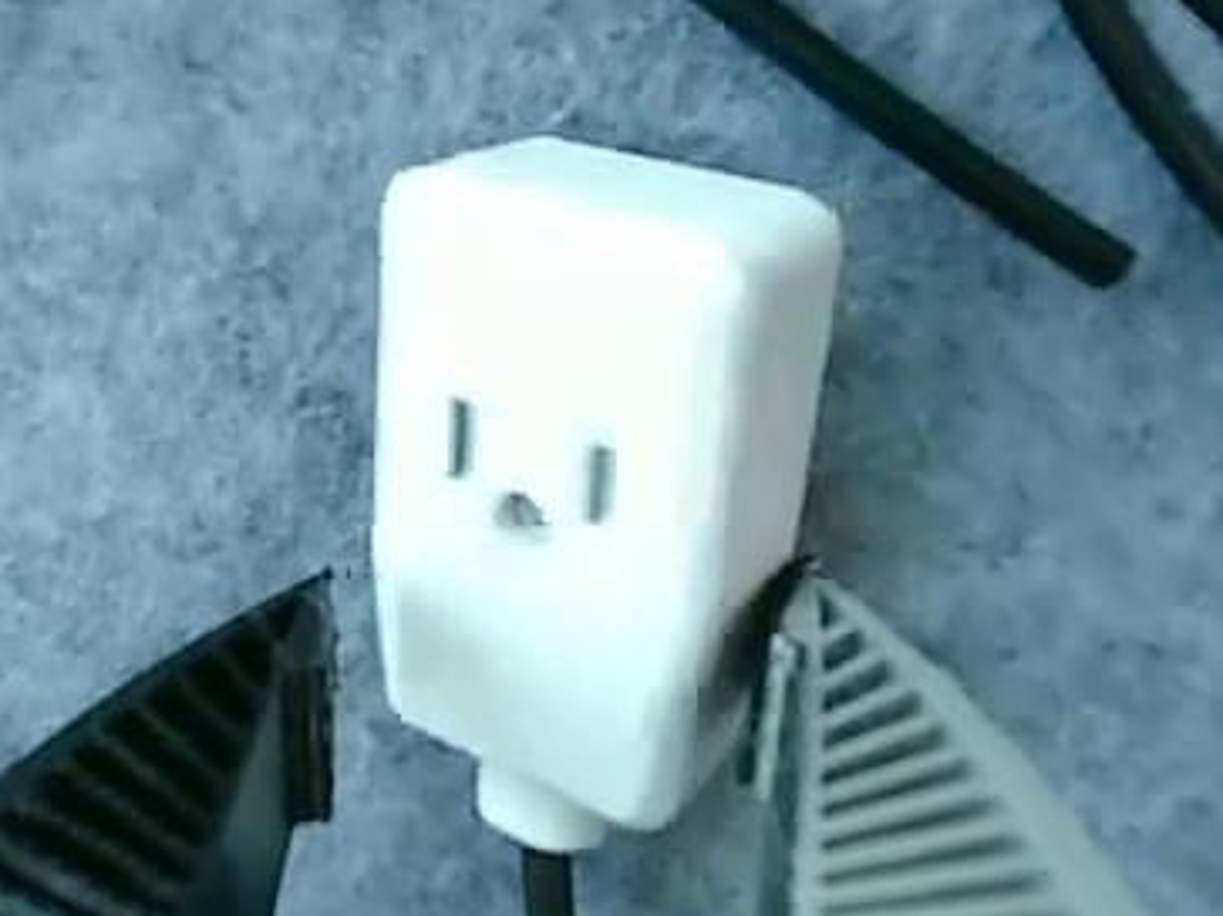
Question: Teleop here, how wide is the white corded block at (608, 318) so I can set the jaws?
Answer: About 3.3 centimetres.

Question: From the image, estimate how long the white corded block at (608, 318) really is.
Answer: About 5.9 centimetres.

